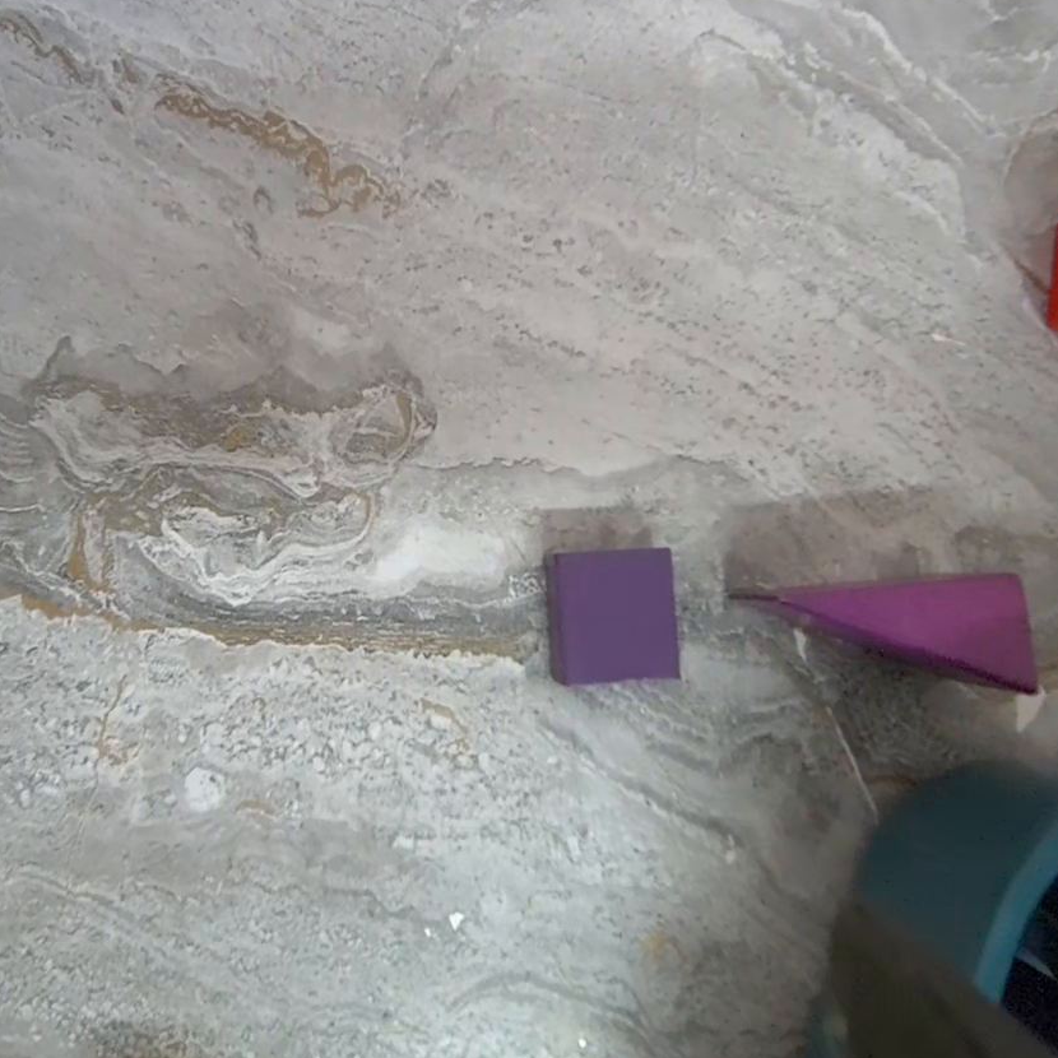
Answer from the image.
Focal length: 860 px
Width of the cube near (612, 616) greater than 6 centimetres? no
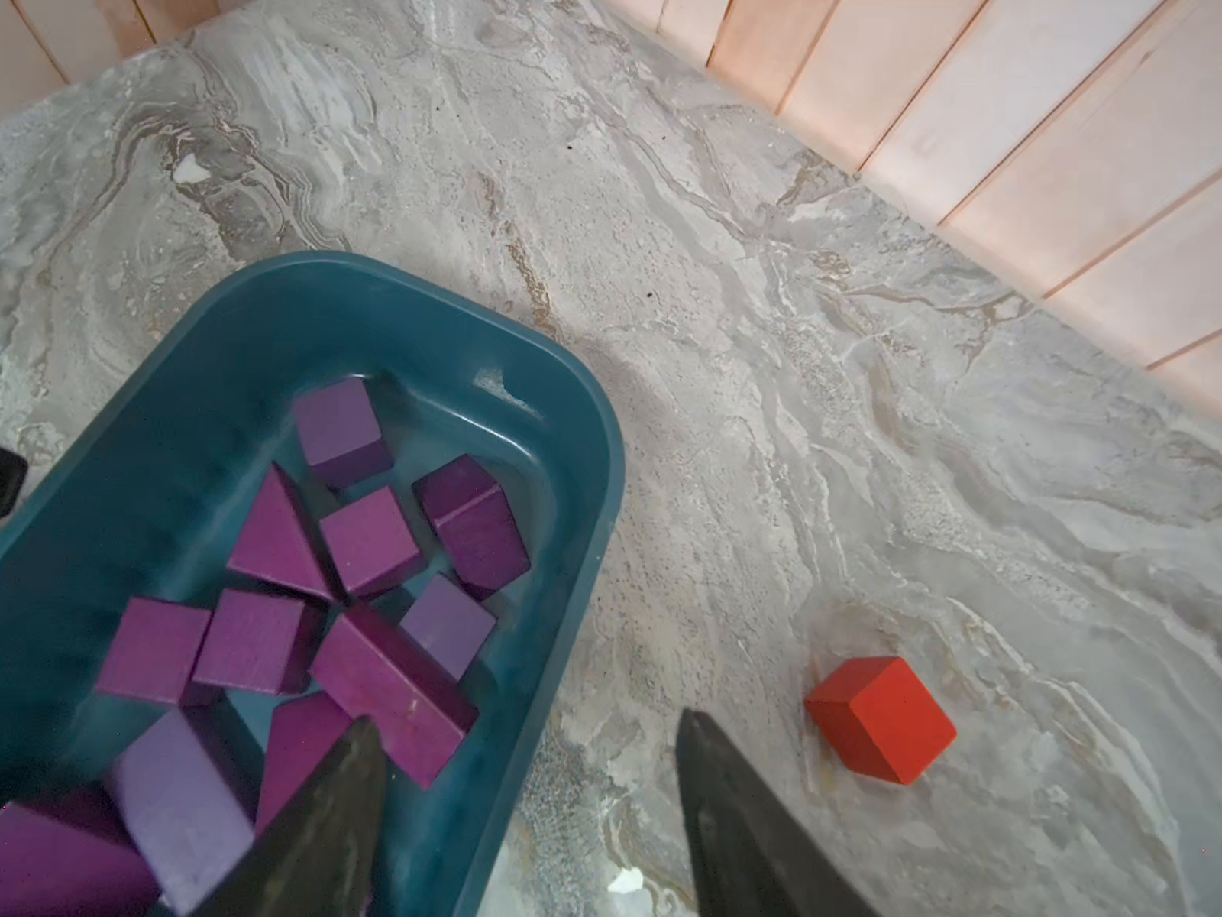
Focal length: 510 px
Width of the red cube near (880, 719) greater than 2 centimetres? yes
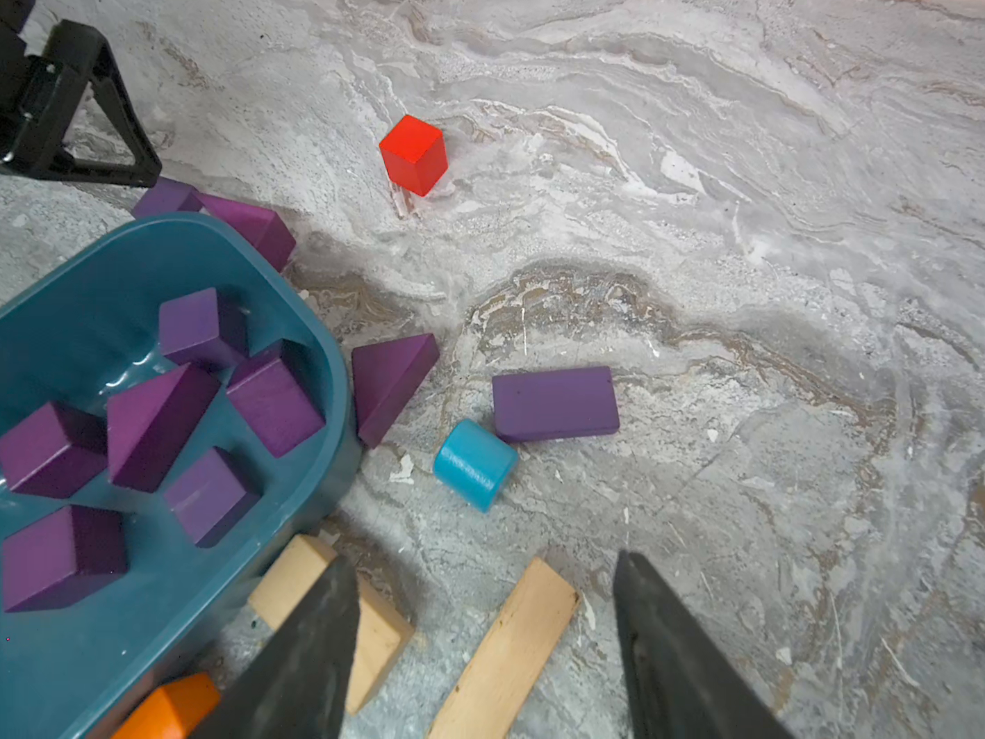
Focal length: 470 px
Width of the blue cylinder near (473, 466) greater than 5 centimetres? no
